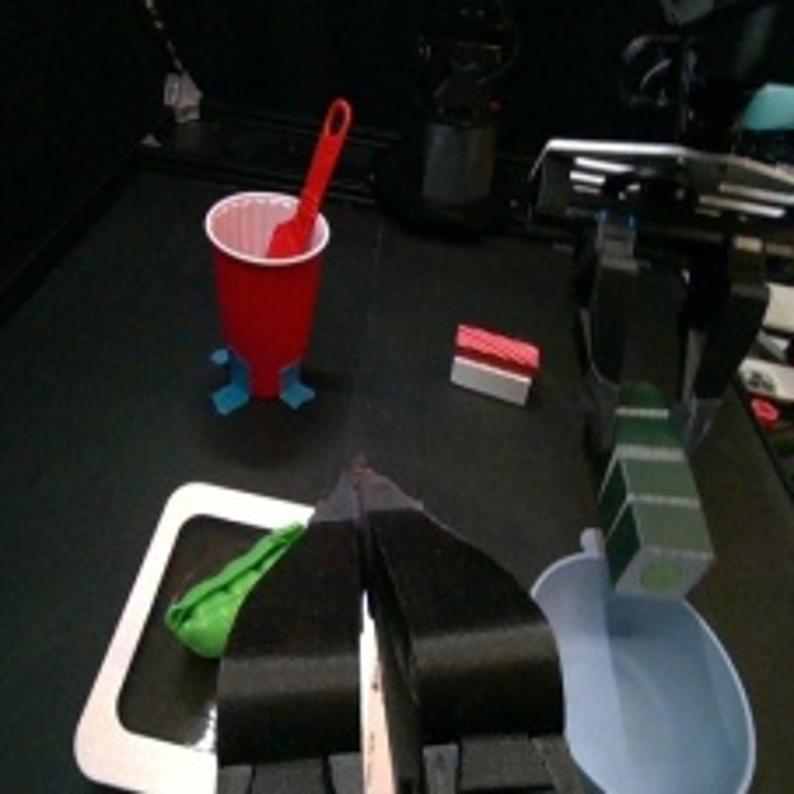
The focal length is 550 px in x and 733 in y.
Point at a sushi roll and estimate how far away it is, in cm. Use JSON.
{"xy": [501, 369], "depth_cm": 50.5}
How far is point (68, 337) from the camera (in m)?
0.52
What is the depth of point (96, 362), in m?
0.50
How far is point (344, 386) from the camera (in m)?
0.51
